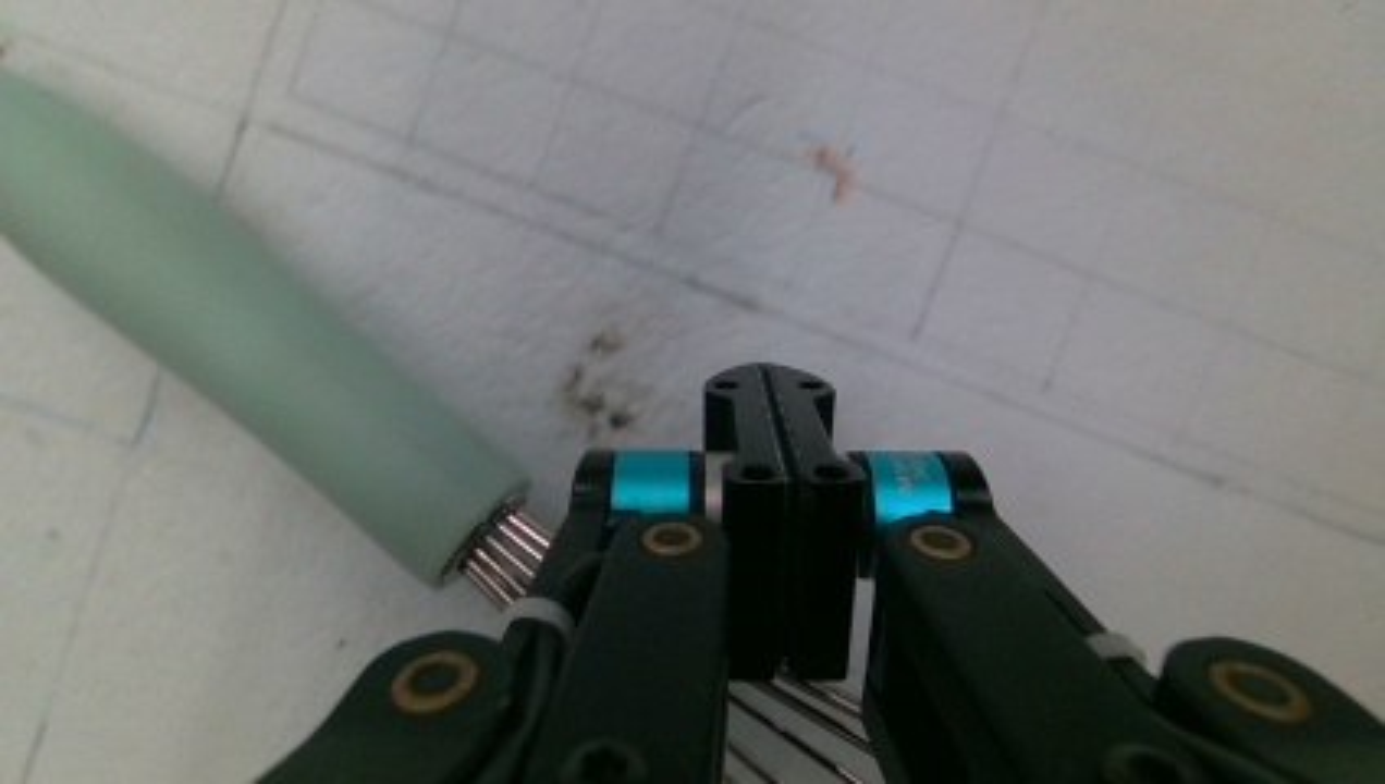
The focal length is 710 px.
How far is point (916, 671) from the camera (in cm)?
6.5
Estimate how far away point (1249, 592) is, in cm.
11.7
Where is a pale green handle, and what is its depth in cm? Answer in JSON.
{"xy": [112, 223], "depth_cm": 11.2}
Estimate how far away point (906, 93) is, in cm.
11.7
